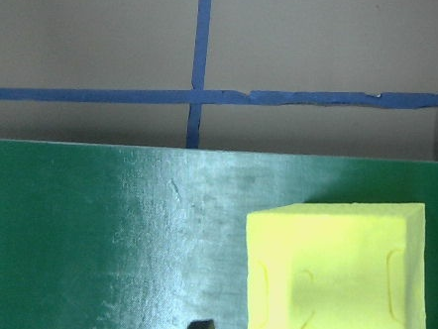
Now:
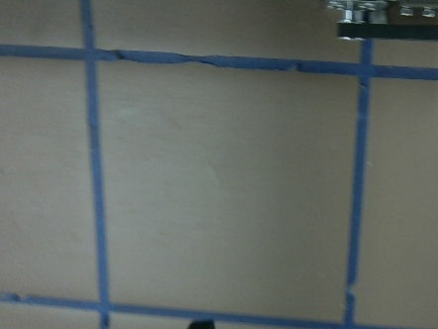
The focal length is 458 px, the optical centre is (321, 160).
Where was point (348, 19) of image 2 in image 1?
out of view
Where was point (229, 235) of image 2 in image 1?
out of view
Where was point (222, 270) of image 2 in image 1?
out of view
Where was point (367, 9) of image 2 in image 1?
out of view
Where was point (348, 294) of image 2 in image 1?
out of view
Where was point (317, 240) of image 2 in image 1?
out of view
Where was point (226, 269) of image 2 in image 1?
out of view
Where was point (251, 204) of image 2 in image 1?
out of view
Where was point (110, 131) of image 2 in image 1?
out of view
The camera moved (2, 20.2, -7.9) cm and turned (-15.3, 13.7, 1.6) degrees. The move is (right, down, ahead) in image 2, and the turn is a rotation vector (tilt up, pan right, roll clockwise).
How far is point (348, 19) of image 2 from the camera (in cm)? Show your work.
In image 1: out of view, so can't triangulate
Depth ≈ 34.2 cm
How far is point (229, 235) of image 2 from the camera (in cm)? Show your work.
In image 1: out of view, so can't triangulate
Depth ≈ 42.9 cm
